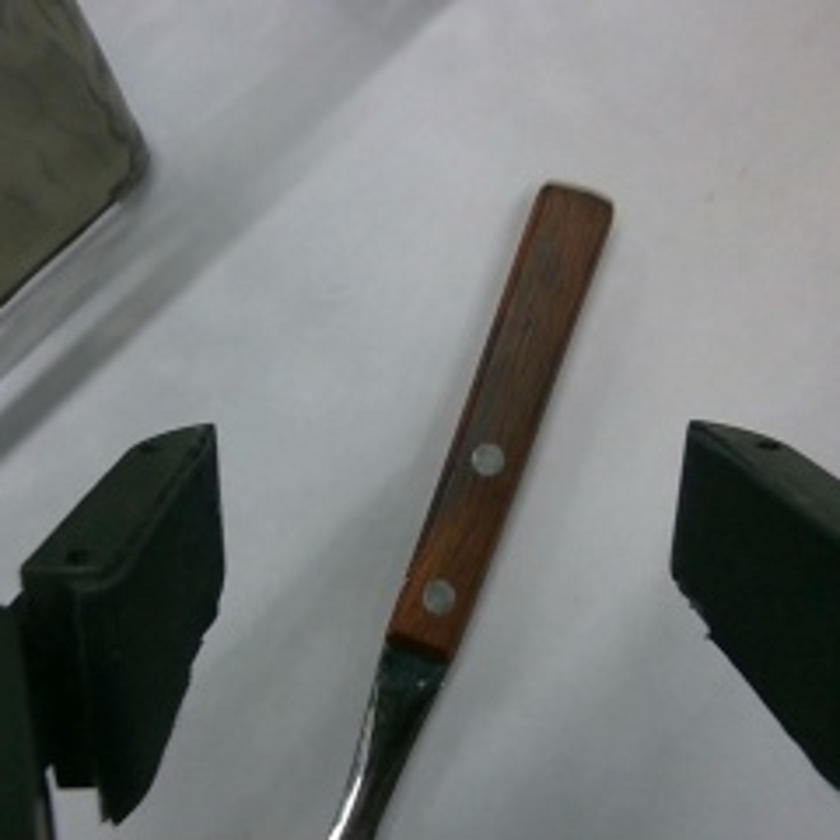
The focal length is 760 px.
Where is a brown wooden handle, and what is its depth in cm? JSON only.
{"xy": [565, 236], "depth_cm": 15.3}
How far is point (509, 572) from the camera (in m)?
0.14
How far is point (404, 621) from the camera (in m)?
0.14
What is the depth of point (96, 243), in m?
0.16
